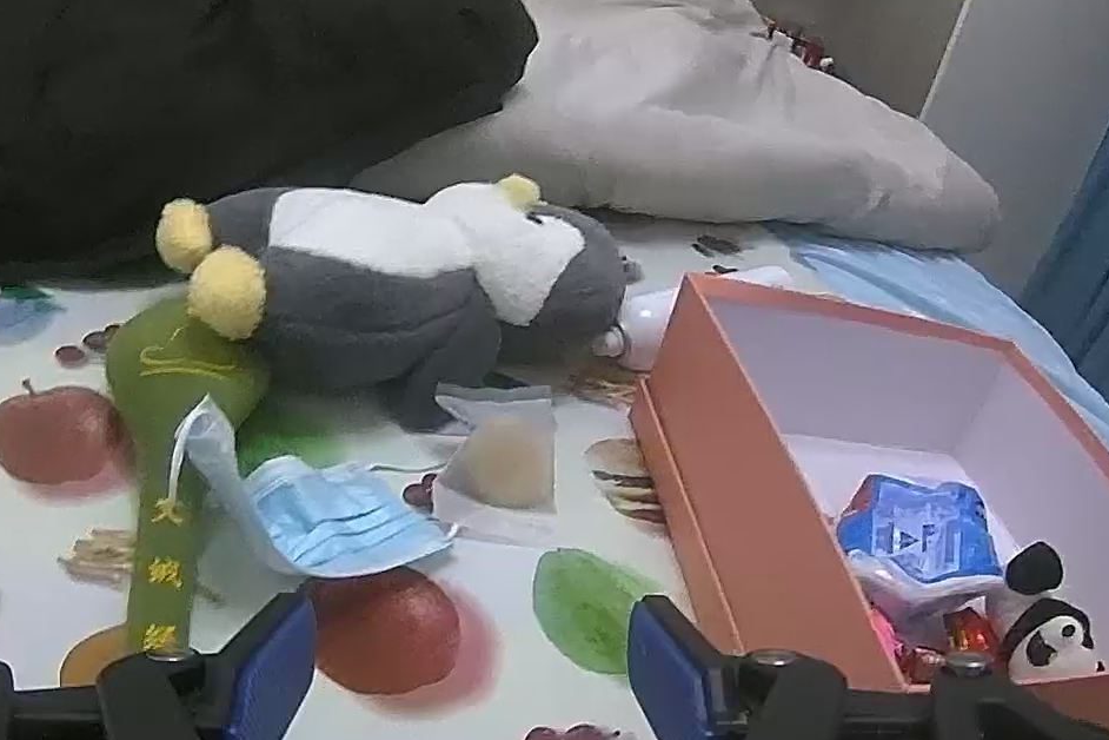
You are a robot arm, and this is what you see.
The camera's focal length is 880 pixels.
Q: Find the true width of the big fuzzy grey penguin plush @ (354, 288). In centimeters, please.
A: 14.7cm
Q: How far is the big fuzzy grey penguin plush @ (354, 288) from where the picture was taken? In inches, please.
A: 20.0in
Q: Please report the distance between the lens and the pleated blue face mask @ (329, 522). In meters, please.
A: 0.471m
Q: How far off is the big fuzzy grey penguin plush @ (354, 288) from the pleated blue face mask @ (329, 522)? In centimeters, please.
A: 13.7cm
